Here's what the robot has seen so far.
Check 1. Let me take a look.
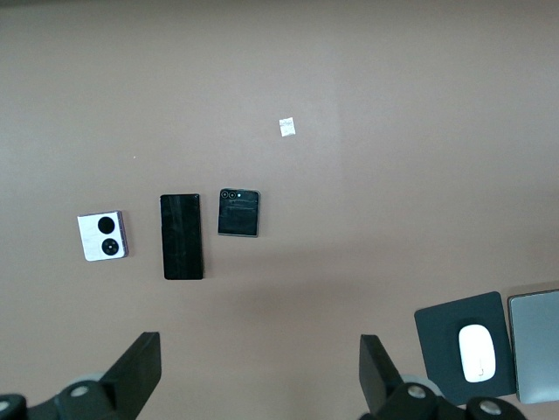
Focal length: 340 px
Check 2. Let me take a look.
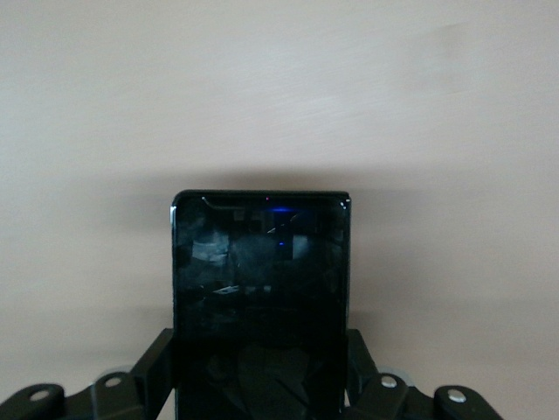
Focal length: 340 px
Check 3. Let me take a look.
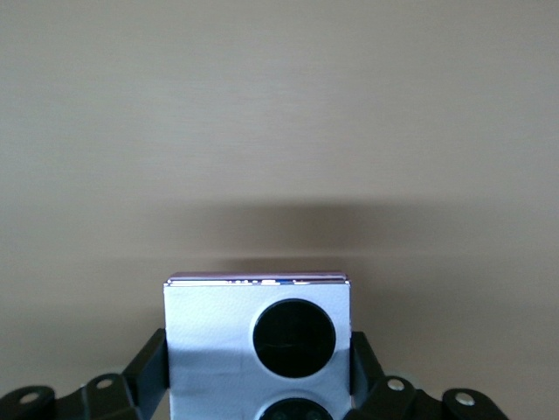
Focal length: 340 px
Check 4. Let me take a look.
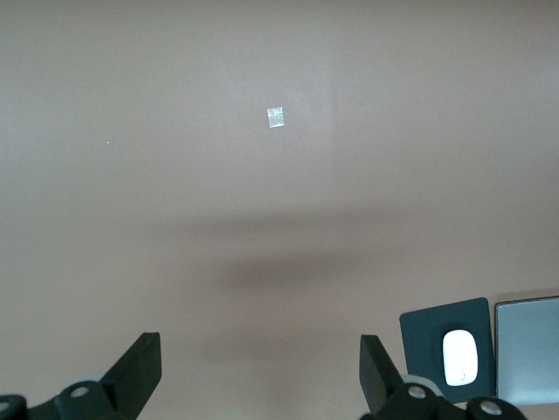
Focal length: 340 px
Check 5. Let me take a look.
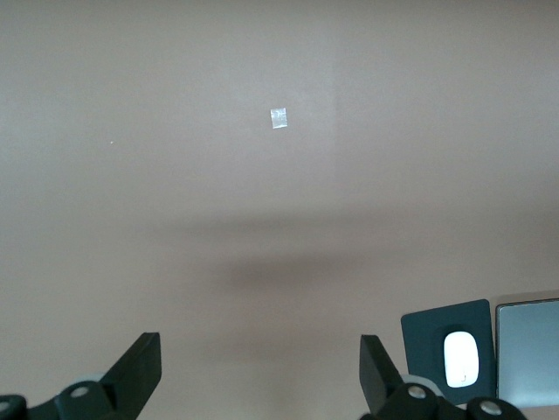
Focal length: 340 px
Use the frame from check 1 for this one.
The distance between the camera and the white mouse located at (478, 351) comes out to 61.9 cm.
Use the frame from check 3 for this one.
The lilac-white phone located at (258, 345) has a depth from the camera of 12.9 cm.
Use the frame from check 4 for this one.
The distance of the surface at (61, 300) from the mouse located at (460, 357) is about 73.2 cm.
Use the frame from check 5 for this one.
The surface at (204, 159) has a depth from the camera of 56.2 cm.
